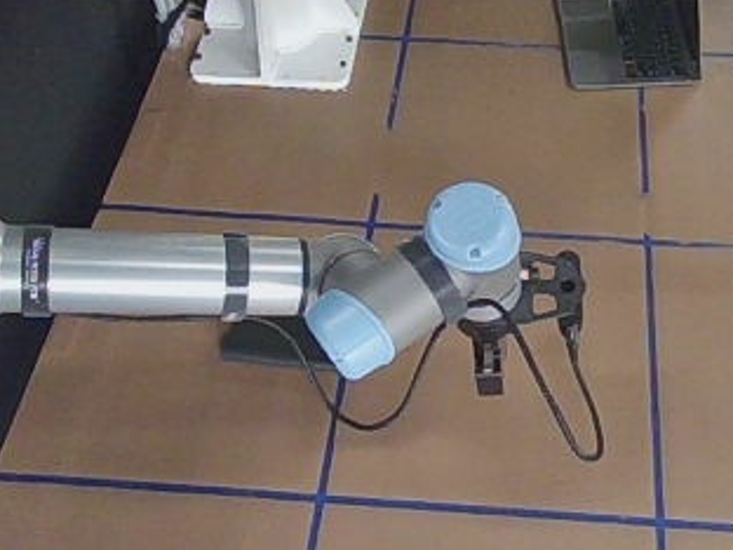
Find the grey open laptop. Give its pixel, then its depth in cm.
(642, 24), 149.5 cm
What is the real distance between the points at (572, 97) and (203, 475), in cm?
79.2
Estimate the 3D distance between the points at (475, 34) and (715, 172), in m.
0.48
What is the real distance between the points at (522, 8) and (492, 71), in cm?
16.8
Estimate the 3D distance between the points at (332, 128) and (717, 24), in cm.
69.0
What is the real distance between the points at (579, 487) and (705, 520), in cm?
15.0
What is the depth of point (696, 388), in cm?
110.4
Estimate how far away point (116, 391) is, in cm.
110.3
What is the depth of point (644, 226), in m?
1.25
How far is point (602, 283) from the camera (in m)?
1.19
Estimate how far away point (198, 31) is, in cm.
146.5
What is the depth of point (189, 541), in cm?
99.2
